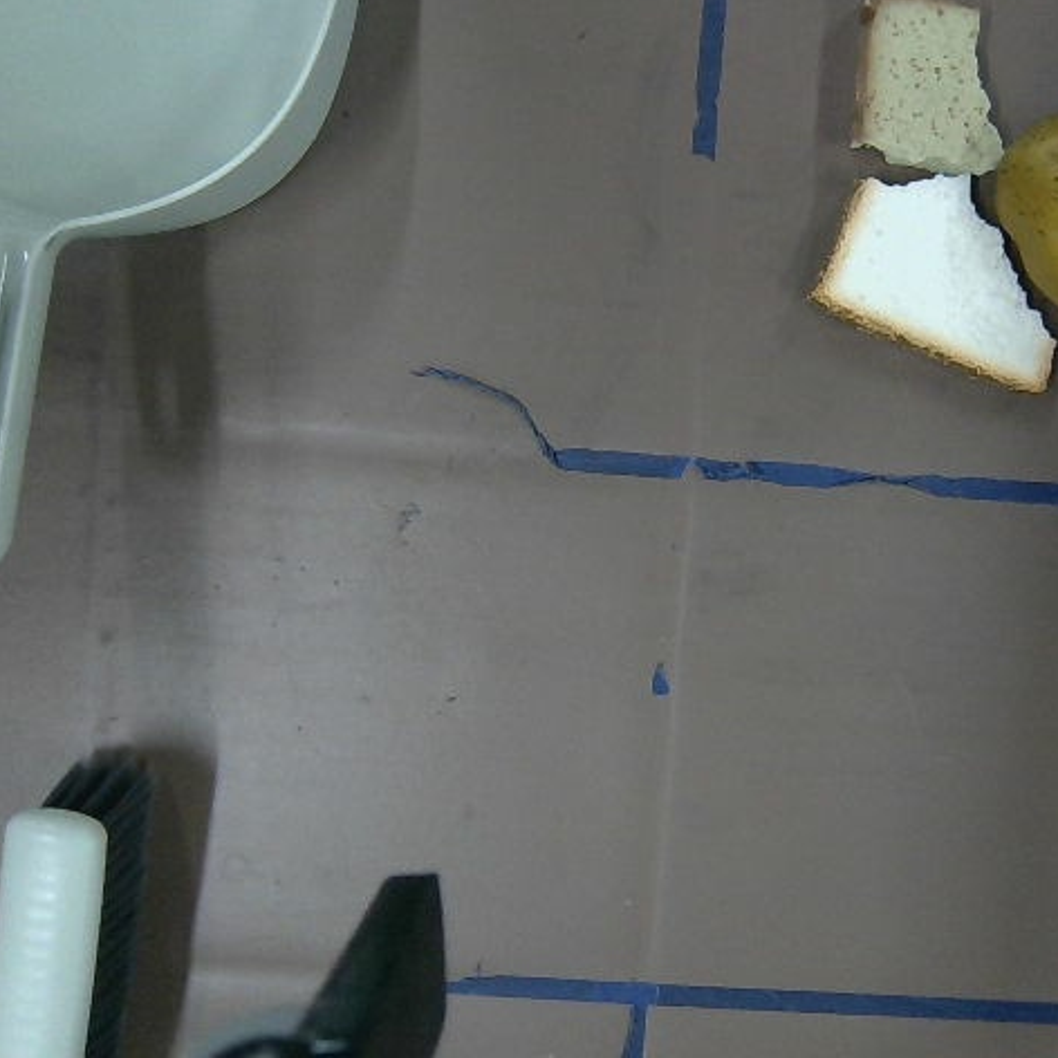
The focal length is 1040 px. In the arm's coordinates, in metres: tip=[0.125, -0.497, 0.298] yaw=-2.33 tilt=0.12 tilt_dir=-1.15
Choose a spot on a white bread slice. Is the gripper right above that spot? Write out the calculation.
White bread slice: pixel (922, 274)
Where the gripper would land: (677, 653)
Error right in the image: about 0.107 m
Error up in the image: about 0.161 m
Image right, in the arm's axes = (cos(yaw), sin(yaw)) = (cos(-2.33), sin(-2.33)) = (-0.688, -0.725)
Image up, in the arm's axes = (-sin(yaw), cos(yaw)) = (0.725, -0.688)
Move = error right * image right + error up * image up = 0.107 * (-0.688, -0.725) + 0.161 * (0.725, -0.688) = (0.043, -0.188) m
Goal = tip + move = (0.125, -0.497) + (0.043, -0.188) = (0.168, -0.685) m
Distance to move = sqrt(0.043^2 + (-0.188)^2) = 0.193 m
Lined up (within 0.02 m)? 0.193 >= 0.02, so no
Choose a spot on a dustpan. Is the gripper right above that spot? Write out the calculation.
Dustpan: pixel (124, 106)
Where the gripper would land: (677, 653)
Error right in the image: about -0.229 m
Error up in the image: about 0.240 m
Image right, in the arm's axes = (cos(yaw), sin(yaw)) = (cos(-2.33), sin(-2.33)) = (-0.688, -0.725)
Image up, in the arm's axes = (-sin(yaw), cos(yaw)) = (0.725, -0.688)
Move = error right * image right + error up * image up = -0.229 * (-0.688, -0.725) + 0.240 * (0.725, -0.688) = (0.332, 0.001) m
Goal = tip + move = (0.125, -0.497) + (0.332, 0.001) = (0.457, -0.496) m
Distance to move = sqrt(0.332^2 + 0.001^2) = 0.332 m
Lined up (within 0.02 m)? 0.332 >= 0.02, so no
